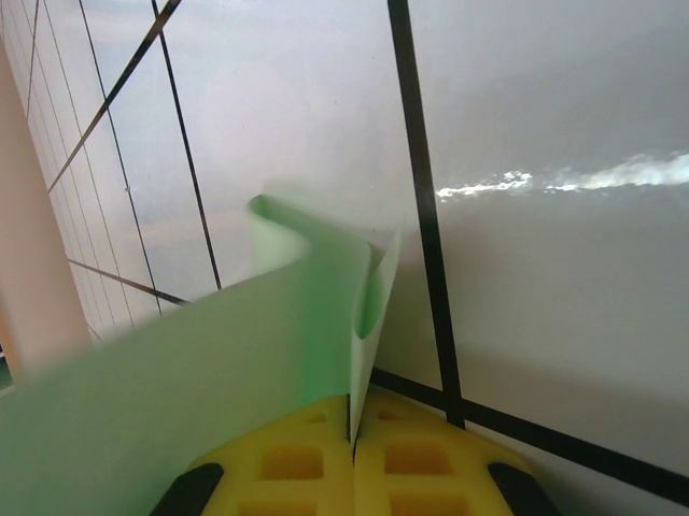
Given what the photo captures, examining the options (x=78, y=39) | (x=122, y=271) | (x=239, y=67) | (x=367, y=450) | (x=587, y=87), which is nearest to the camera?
(x=587, y=87)

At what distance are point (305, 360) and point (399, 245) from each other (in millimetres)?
43

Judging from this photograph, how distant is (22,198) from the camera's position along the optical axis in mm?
622

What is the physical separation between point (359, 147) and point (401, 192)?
0.01 m

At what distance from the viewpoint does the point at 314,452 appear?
0.07 m

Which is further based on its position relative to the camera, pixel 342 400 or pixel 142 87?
pixel 142 87

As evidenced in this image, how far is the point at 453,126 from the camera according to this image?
0.197ft

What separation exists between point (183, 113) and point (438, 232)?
10.6 cm

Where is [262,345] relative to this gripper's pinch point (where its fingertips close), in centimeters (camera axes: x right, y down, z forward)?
(-2.1, -1.5, 0.5)

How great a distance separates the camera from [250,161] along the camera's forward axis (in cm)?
10.9

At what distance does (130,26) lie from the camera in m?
0.16

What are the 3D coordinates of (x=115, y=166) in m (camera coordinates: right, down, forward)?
(-0.126, -0.053, 0.233)

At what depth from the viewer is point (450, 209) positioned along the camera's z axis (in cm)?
6.4

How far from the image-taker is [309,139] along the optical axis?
0.09 meters

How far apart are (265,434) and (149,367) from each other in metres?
0.03

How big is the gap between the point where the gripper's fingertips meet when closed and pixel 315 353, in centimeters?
1.8

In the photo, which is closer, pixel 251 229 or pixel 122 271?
pixel 251 229

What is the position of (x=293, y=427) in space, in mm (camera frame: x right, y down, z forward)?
(-9, 29, 75)

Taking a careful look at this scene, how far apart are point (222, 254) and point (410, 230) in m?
0.09

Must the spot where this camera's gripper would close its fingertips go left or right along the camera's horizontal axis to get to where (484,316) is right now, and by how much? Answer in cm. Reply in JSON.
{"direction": "right", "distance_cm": 1.9}

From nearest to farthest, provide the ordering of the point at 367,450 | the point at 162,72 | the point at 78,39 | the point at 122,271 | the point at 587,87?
the point at 587,87 → the point at 367,450 → the point at 162,72 → the point at 78,39 → the point at 122,271

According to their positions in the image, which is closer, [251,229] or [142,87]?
[251,229]

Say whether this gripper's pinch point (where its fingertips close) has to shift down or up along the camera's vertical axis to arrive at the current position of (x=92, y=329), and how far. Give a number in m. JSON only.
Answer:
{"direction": "down", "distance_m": 0.063}

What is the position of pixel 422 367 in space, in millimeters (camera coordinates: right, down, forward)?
(14, 19, 78)

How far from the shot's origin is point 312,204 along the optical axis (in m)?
0.09

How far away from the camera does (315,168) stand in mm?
88
